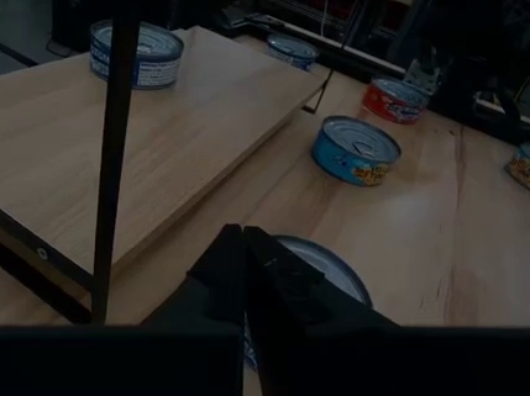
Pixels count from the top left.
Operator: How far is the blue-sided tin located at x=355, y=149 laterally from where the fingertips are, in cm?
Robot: 13.0 centimetres to the right to line up with the blue-sided tin located at x=355, y=149.
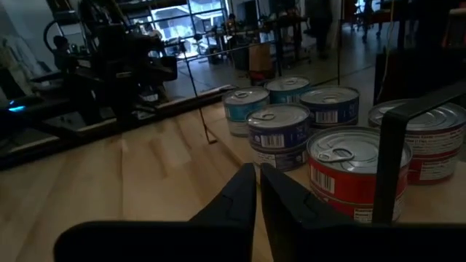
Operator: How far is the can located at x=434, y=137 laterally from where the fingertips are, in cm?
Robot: 17.6 centimetres to the right to line up with the can located at x=434, y=137.
